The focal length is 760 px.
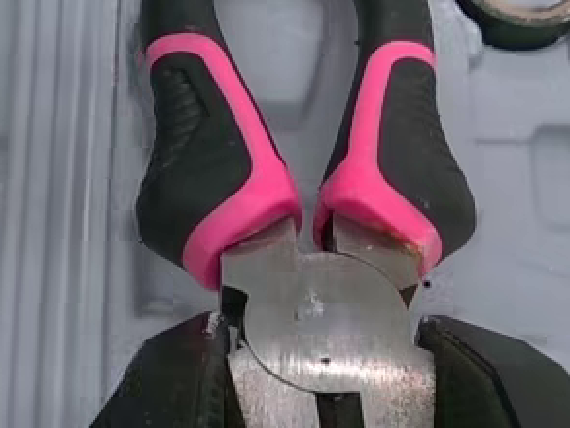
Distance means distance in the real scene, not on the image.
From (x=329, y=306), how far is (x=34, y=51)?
8.6 centimetres

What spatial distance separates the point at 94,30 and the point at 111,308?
0.181ft

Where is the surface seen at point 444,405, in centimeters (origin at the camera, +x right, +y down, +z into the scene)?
(1.8, 2.2, 8.6)

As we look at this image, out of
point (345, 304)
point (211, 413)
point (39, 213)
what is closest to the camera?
point (211, 413)

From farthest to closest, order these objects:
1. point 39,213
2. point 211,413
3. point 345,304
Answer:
1. point 39,213
2. point 345,304
3. point 211,413

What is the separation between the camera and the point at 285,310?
0.310 ft

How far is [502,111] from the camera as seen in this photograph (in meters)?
0.17

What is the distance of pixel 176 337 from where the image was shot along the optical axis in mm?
82

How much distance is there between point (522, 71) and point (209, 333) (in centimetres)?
11.6

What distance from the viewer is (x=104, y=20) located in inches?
5.95

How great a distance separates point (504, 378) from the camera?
0.07m

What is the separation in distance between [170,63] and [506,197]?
0.261ft

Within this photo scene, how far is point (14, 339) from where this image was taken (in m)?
0.13

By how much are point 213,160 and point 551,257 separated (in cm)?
8.5

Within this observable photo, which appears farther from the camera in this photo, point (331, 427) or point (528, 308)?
point (528, 308)

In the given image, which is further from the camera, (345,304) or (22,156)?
(22,156)

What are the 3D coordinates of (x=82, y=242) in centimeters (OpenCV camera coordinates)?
(-3.7, 0.5, 13.7)

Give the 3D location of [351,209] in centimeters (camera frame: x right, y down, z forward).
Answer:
(0.9, 0.0, 10.6)

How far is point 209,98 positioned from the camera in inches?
4.61

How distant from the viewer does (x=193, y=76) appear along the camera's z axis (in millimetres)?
120

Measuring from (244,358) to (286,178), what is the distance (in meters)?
0.03

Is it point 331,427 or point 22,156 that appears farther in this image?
point 22,156

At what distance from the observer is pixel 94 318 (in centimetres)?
13.3
